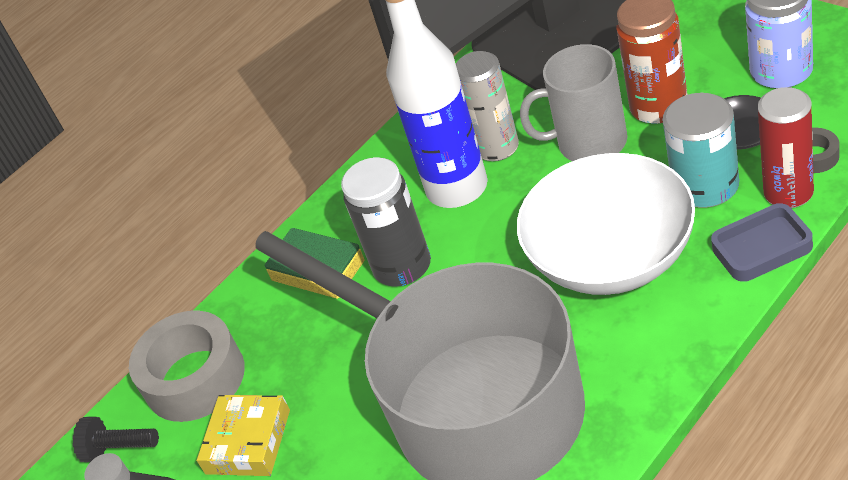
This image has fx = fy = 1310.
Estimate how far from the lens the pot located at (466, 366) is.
1.37 meters.
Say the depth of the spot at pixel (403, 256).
1.44 meters.
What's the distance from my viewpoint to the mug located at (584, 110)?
1.48 meters.
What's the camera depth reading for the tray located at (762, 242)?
1.39 meters.
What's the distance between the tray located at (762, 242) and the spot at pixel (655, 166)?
0.14 meters.
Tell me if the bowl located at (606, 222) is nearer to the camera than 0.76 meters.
No.
